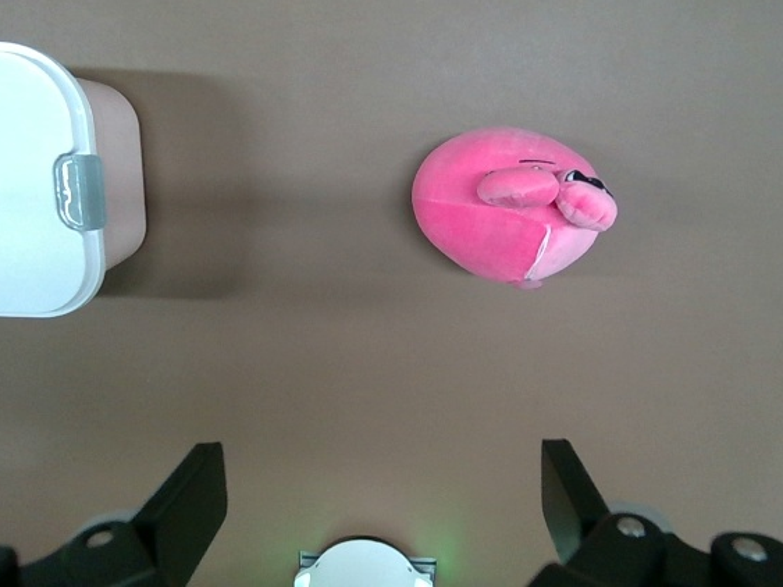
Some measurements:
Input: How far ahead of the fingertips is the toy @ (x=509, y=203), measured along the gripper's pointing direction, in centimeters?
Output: 27.1 centimeters.
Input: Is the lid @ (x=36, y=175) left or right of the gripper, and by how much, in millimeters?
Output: 310 millimeters left.
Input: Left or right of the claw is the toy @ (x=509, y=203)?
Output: Right.
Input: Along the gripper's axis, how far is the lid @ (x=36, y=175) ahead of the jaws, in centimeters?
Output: 30.3 centimeters.
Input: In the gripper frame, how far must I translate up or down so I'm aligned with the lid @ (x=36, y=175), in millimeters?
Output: 93 millimeters up.
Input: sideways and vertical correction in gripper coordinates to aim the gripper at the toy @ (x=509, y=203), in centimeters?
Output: 8.5 centimeters right; 7.0 centimeters up.
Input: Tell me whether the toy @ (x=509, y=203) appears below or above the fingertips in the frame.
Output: Above.
